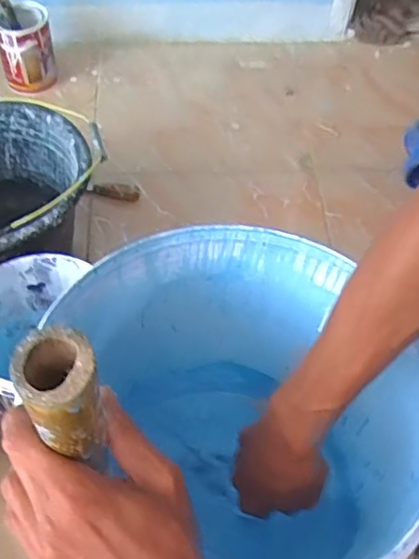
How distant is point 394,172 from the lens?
3.582 feet

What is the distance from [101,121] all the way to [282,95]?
0.364m

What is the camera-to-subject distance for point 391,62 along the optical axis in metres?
1.344

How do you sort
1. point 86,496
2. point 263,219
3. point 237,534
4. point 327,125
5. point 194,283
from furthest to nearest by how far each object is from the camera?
point 327,125 > point 263,219 > point 237,534 > point 194,283 > point 86,496

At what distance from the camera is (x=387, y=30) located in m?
1.359

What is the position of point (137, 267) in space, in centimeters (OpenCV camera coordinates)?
(-6.3, -0.8, 50.3)

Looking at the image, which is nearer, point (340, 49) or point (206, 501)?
point (206, 501)

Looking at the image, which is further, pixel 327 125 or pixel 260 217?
pixel 327 125

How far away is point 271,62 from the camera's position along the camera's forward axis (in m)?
1.316

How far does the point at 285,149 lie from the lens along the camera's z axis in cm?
114.0

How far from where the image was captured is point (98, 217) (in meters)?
1.007

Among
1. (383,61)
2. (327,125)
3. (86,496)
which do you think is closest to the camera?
(86,496)

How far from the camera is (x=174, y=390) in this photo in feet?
2.096

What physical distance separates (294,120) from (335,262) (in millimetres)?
750

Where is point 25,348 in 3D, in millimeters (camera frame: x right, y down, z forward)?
(-76, 29, 234)

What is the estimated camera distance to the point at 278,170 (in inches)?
43.71

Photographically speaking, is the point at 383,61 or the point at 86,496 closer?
the point at 86,496

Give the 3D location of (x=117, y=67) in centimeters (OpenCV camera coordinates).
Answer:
(-19.1, -42.2, 126.1)

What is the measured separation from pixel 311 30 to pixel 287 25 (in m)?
0.052

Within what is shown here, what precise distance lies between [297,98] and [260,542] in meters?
0.886

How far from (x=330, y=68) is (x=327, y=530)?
39.48 inches

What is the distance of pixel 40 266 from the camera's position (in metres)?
0.716

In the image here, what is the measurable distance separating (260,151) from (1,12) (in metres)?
0.533
